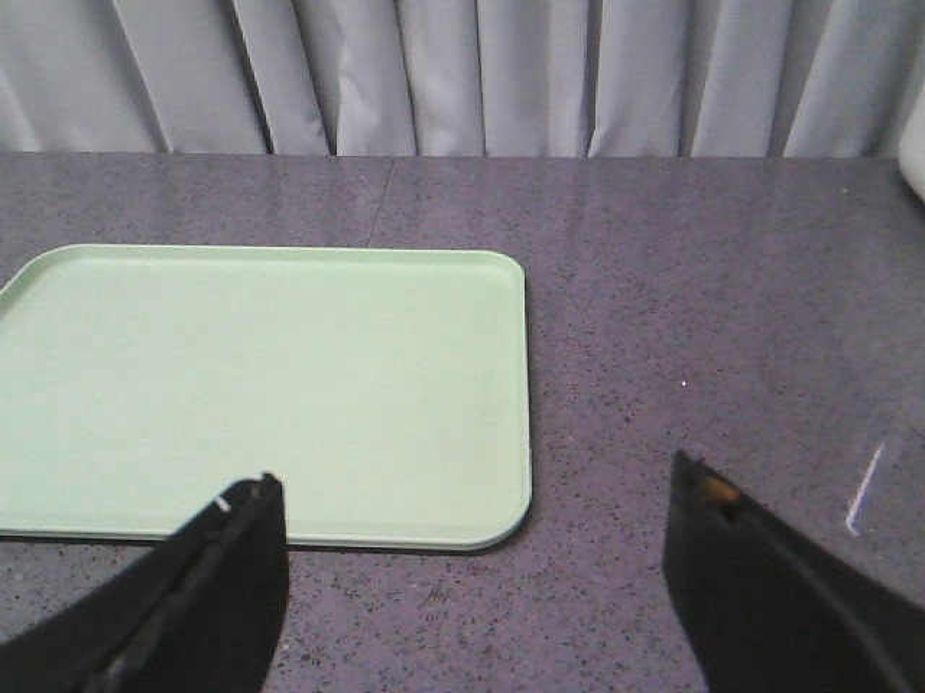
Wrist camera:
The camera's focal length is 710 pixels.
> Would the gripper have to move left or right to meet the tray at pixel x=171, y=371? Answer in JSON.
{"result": "left"}
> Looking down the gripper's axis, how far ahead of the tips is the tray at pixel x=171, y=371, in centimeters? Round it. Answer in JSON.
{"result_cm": 32}
